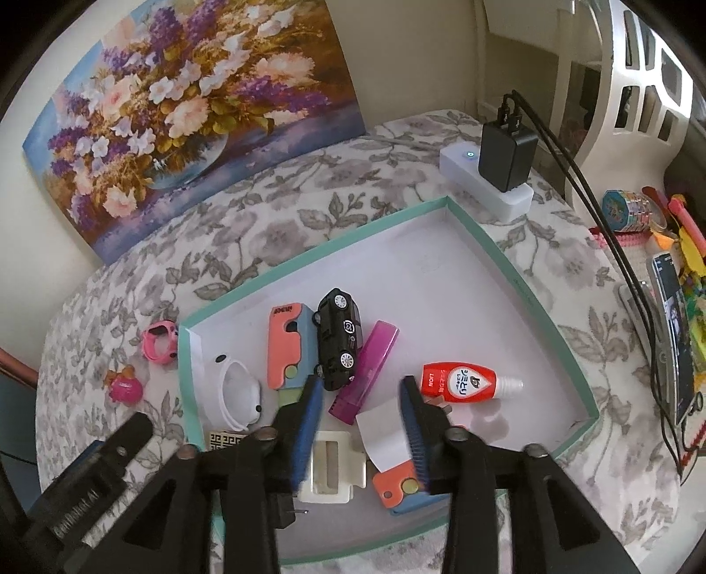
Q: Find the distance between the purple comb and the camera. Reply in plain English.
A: Approximately 18.3 cm.
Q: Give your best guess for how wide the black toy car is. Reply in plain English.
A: Somewhere near 3.4 cm.
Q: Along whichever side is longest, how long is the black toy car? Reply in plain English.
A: It measures roughly 7.1 cm.
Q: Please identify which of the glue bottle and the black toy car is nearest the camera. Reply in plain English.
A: That's the glue bottle.
